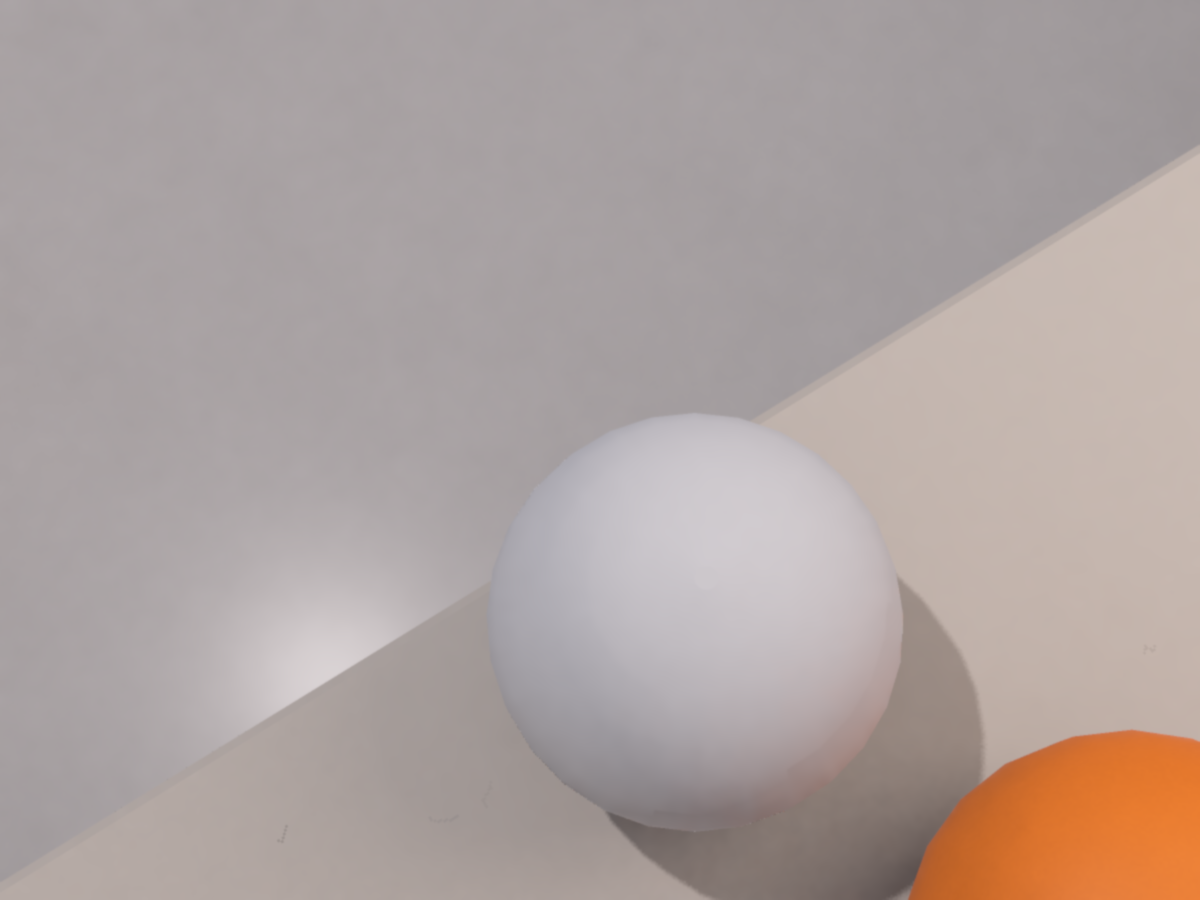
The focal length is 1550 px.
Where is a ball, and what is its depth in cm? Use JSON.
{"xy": [695, 622], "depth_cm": 21.8}
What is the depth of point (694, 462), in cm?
23.0
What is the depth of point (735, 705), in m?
0.220
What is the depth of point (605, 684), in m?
0.222
